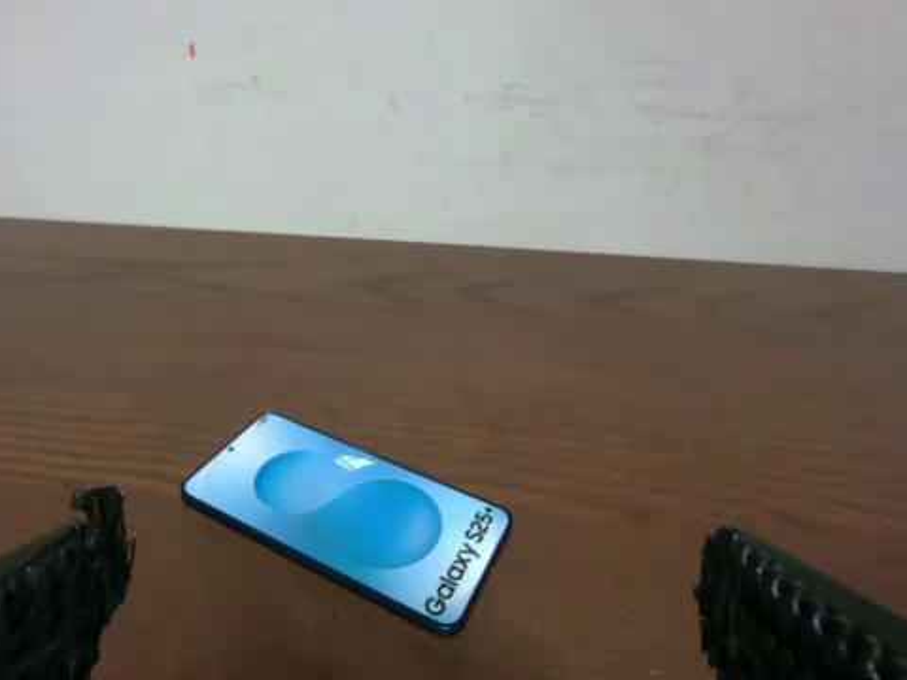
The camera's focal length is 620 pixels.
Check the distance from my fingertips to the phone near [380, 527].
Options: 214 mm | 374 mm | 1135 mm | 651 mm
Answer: 214 mm
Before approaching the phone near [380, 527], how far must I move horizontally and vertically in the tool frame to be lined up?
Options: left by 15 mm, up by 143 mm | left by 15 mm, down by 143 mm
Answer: left by 15 mm, down by 143 mm
